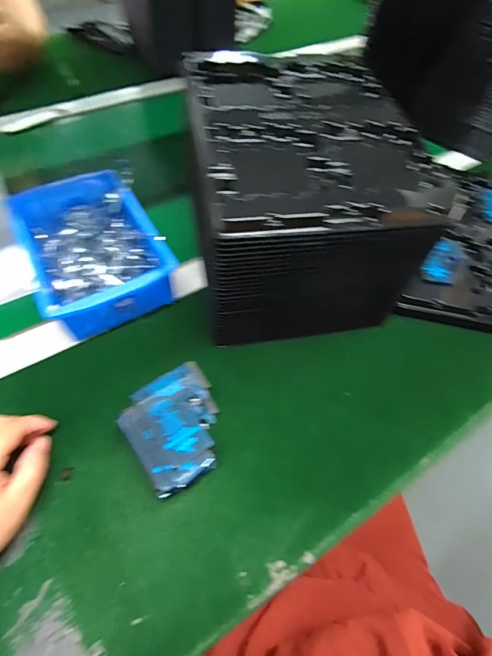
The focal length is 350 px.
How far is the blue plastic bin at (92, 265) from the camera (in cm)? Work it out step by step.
Endpoints: (70, 177), (118, 326)
Physical size ~ 18.5 cm
Size in pixels = sqrt((118 - 70)**2 + (326 - 177)**2) = 157 px
Distance from the camera = focal length * physical size / size in pixels = 350 * 18.5 / 157 = 41.2 cm
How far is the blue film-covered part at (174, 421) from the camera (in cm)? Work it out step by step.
Endpoints: (151, 382), (202, 475)
Physical size ~ 9.4 cm
Size in pixels = sqrt((202 - 151)**2 + (475 - 382)**2) = 106 px
Distance from the camera = focal length * physical size / size in pixels = 350 * 9.4 / 106 = 31.0 cm
